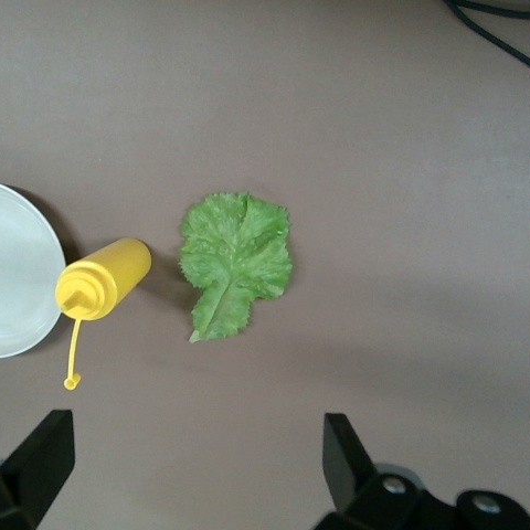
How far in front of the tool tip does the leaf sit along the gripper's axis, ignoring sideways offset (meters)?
0.281
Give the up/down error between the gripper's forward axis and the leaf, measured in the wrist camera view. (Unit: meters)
up by 0.036
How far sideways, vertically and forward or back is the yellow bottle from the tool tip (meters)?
left by 0.089 / up by 0.029 / forward by 0.159
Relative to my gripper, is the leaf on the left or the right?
right
